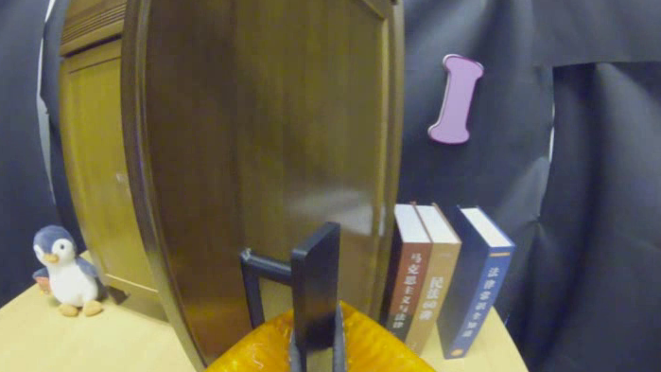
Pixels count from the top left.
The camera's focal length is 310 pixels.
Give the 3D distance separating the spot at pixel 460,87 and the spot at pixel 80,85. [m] 0.940
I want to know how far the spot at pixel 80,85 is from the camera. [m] 0.345
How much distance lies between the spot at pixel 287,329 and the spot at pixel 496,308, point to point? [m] 1.187
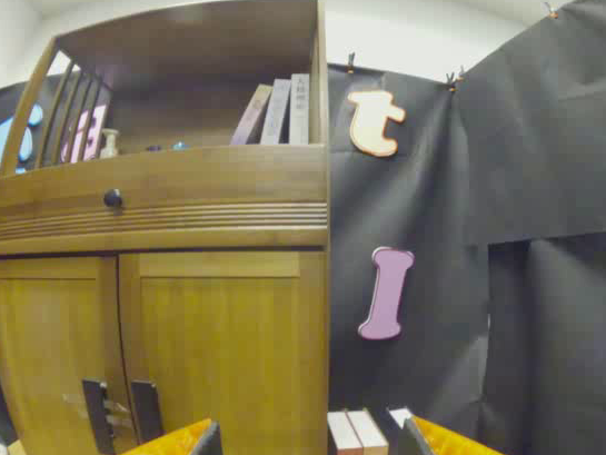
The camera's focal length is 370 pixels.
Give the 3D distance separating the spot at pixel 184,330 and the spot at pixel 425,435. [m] 0.379
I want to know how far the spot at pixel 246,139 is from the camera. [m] 0.704
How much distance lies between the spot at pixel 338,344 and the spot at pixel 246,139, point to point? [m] 0.691
